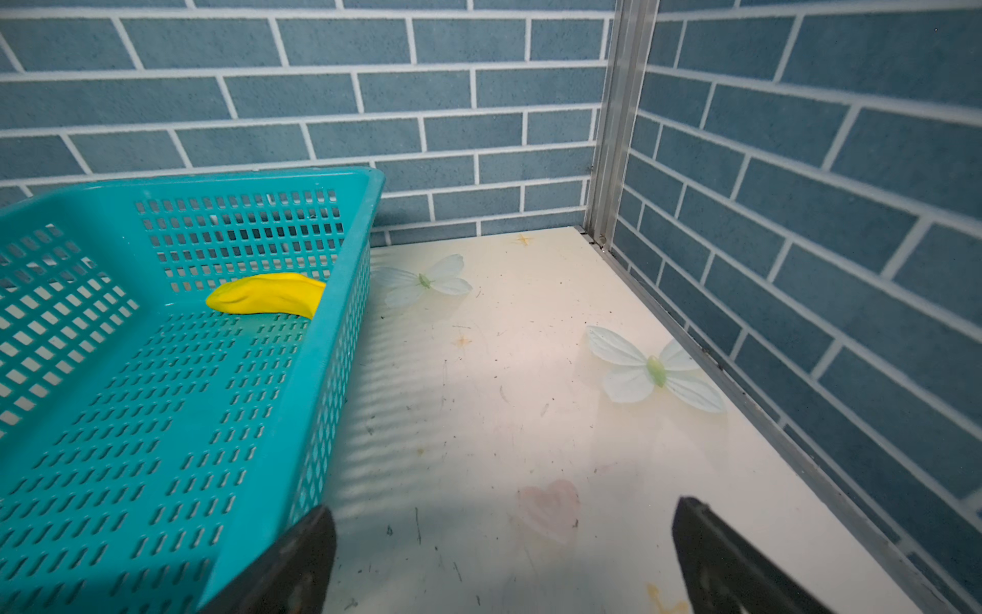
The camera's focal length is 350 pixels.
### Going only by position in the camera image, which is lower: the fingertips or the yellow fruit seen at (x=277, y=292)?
The fingertips.

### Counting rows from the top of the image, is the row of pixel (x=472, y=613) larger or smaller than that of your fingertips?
Larger.

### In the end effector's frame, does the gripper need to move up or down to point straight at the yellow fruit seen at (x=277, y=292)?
Down.

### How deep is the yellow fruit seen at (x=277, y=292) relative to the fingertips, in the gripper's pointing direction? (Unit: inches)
8.8 inches.

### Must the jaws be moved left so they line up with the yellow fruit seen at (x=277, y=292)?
Yes.

